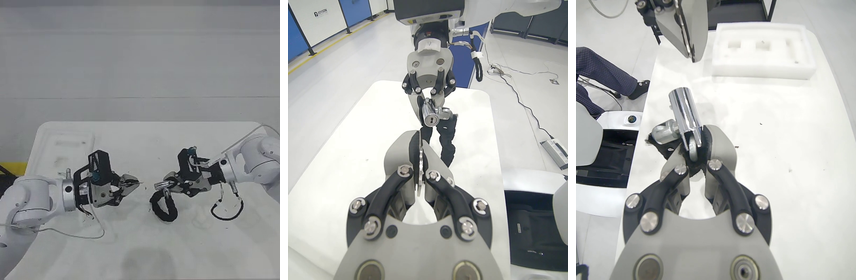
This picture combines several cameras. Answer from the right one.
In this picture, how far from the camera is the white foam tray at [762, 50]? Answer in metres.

The white foam tray at [762, 50] sits about 0.391 m away.

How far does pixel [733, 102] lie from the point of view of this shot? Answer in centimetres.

Approximately 38.0 cm.

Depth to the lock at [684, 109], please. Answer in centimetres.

About 9.8 cm.

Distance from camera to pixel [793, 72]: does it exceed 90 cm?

no

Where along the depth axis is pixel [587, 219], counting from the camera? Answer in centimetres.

79.9 cm or so.

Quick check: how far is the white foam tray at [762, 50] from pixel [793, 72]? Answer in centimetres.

Approximately 11.4 cm.

